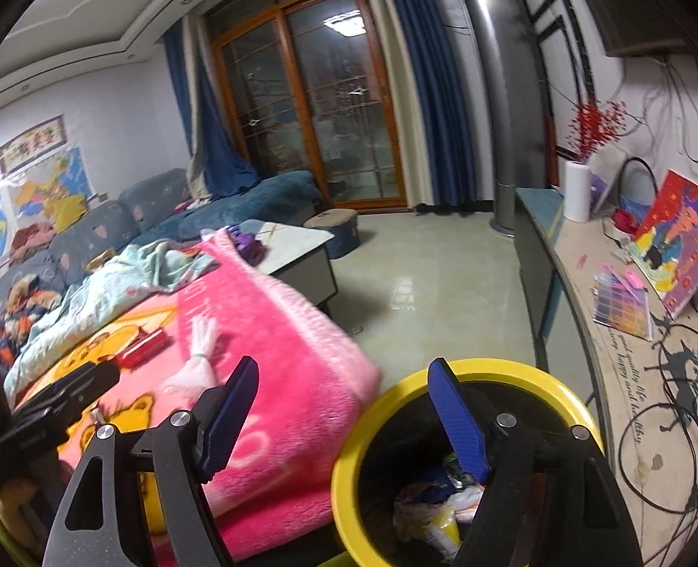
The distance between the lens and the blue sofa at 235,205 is 1.758 meters.
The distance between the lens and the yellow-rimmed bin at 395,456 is 0.313 meters.
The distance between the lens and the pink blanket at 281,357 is 0.306 meters.
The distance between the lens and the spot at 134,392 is 0.287 meters.
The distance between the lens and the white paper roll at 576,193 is 0.658 meters.
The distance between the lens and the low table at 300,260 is 0.942 meters.
